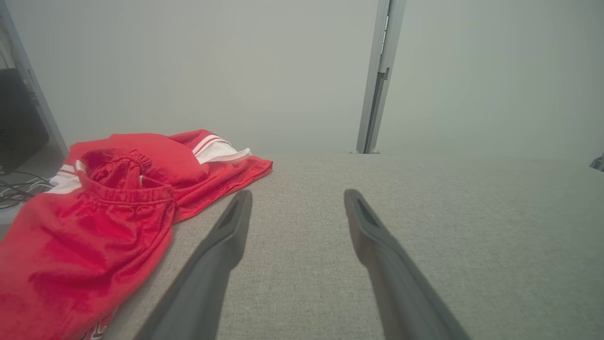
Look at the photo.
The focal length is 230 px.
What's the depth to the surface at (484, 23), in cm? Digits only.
61.8

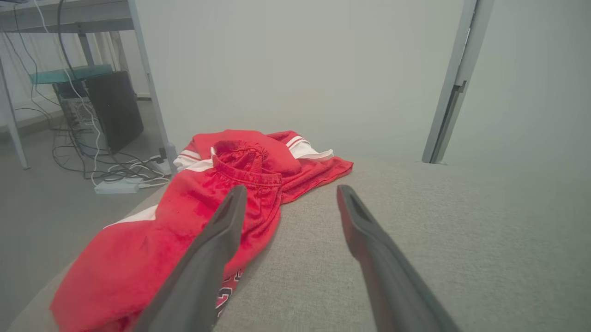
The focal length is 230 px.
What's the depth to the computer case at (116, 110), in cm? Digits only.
152.6

